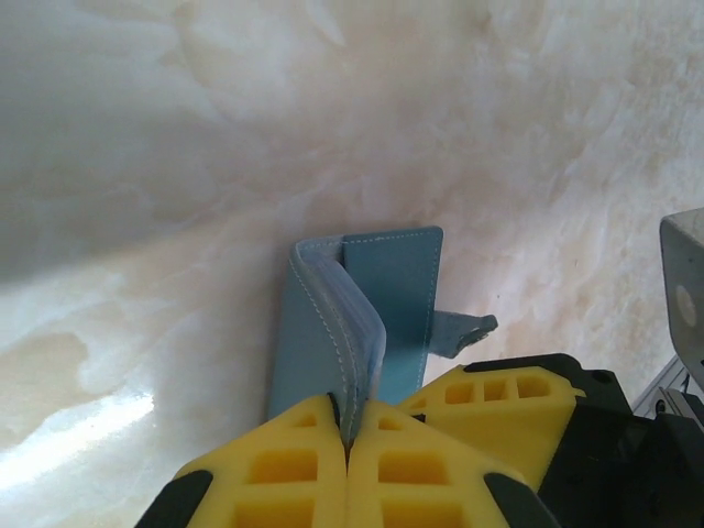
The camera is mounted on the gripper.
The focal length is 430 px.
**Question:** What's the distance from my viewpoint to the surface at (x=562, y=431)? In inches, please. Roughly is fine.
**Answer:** From the lens, the surface at (x=562, y=431) is about 5 inches away.

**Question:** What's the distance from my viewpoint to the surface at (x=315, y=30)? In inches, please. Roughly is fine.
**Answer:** From the lens, the surface at (x=315, y=30) is about 6 inches away.

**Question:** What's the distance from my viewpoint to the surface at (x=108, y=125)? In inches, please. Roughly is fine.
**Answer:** From the lens, the surface at (x=108, y=125) is about 4 inches away.

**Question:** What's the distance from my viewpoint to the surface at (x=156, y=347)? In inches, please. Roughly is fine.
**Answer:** From the lens, the surface at (x=156, y=347) is about 5 inches away.

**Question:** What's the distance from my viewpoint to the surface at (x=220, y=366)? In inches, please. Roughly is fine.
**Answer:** From the lens, the surface at (x=220, y=366) is about 6 inches away.

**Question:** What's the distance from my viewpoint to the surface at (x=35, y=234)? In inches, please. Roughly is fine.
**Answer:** From the lens, the surface at (x=35, y=234) is about 4 inches away.

